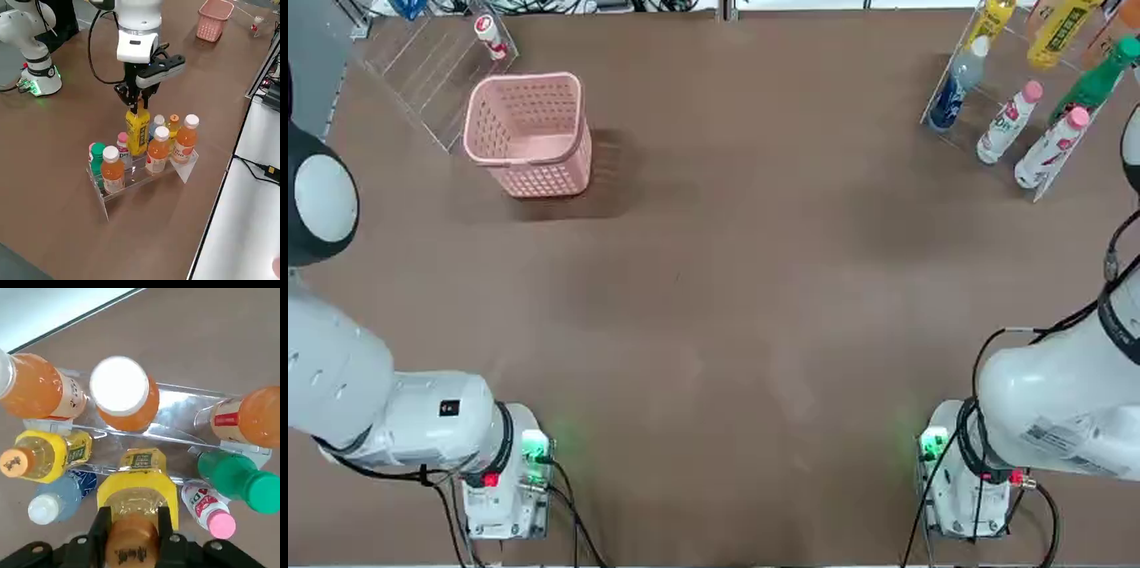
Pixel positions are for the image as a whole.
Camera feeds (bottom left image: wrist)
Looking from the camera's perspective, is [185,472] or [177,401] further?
[185,472]

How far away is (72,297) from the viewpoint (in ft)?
1.790

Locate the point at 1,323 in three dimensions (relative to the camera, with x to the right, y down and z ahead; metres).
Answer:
(-0.308, -0.234, 0.551)

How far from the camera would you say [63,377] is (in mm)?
266

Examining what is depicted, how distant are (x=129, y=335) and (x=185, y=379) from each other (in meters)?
0.157

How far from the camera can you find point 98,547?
11.5 cm

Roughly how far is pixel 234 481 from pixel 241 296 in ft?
1.471

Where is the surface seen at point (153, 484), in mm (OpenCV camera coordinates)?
(10, 43, 180)

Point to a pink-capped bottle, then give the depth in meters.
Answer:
[210,509], 0.366 meters

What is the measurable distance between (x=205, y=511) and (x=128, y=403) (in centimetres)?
28.0

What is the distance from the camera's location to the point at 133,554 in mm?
123

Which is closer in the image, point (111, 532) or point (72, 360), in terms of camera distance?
point (111, 532)

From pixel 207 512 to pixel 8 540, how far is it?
18.00 inches

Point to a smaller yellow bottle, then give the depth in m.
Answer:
(42, 455), 0.261 m

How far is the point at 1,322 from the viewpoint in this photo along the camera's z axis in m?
0.551

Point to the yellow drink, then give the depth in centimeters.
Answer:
(136, 493), 16.7 centimeters

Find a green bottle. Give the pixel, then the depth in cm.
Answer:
(241, 480), 27.2 cm

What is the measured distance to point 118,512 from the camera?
0.492 feet

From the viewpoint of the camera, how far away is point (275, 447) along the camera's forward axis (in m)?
0.235

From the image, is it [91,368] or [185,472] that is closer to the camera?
[185,472]

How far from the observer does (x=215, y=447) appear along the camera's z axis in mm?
348
